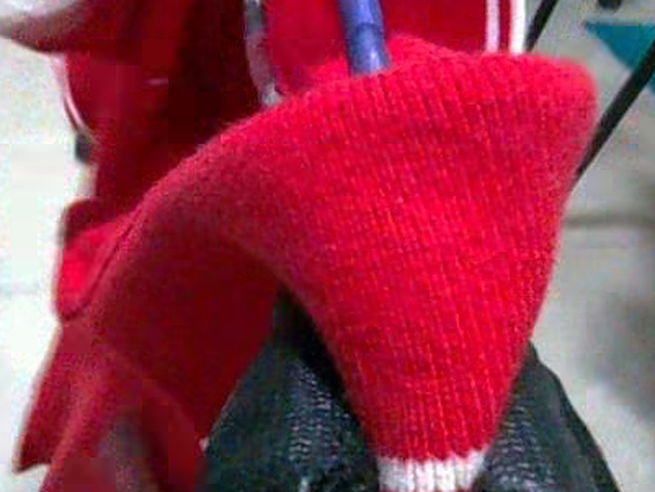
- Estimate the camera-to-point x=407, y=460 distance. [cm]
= 6.0
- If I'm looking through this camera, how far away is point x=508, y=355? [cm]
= 6.0
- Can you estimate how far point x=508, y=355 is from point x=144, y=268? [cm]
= 6.0
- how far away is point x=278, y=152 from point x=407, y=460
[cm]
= 3.0
